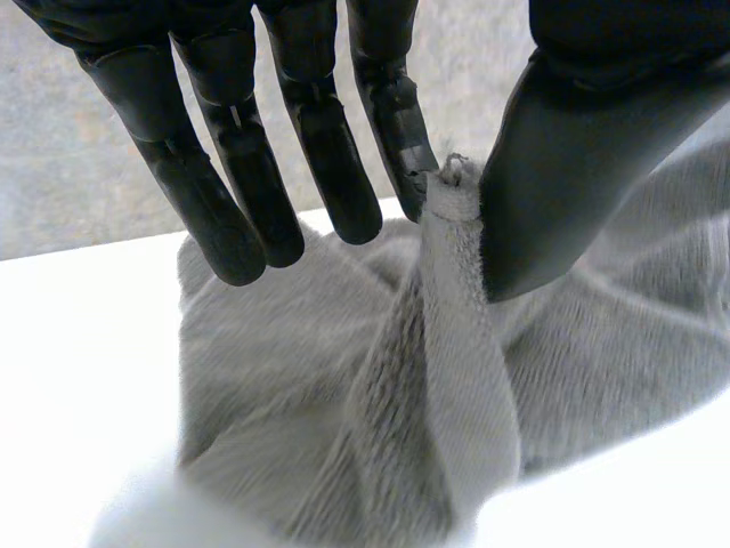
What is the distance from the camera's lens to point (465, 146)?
0.77 m

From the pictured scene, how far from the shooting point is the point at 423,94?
710 mm

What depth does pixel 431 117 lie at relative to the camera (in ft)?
2.39

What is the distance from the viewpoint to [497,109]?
766 mm

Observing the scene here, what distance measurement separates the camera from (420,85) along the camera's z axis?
0.70m

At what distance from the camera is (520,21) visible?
2.385 feet
